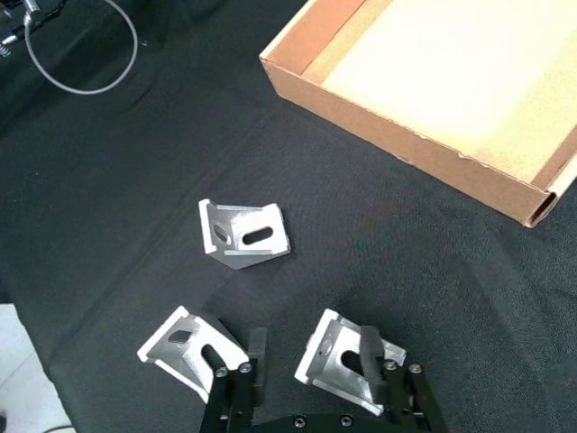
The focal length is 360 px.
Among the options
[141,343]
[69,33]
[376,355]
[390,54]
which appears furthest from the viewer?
[69,33]

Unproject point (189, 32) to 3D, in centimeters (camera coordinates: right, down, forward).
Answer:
(-9.6, -18.1, 34.5)

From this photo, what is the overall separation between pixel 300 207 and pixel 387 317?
0.09 metres

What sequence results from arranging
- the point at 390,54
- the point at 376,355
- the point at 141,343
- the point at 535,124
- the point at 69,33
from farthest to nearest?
1. the point at 69,33
2. the point at 390,54
3. the point at 141,343
4. the point at 535,124
5. the point at 376,355

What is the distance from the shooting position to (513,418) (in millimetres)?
166

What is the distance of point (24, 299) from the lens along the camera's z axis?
0.28 m

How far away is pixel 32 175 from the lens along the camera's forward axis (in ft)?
1.10

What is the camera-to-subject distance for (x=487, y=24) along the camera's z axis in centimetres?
25.0

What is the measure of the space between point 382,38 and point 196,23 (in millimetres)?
187

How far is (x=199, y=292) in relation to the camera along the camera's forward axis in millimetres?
237

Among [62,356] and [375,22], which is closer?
[62,356]

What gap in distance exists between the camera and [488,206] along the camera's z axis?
20.4 cm

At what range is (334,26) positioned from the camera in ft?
0.92

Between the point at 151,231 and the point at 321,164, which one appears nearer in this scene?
the point at 321,164

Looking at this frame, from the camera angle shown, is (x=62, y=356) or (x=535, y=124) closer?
(x=535, y=124)

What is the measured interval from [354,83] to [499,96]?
0.10 metres

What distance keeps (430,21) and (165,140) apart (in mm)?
229

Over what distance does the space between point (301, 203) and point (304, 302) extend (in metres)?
0.07

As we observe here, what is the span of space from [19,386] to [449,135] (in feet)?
4.59

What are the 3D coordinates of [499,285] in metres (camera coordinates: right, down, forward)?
(0.113, 0.036, 0.188)

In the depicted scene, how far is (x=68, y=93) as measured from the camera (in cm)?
36.5

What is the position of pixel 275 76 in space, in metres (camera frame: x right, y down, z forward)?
(-0.009, -0.102, 0.256)

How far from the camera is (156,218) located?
271mm
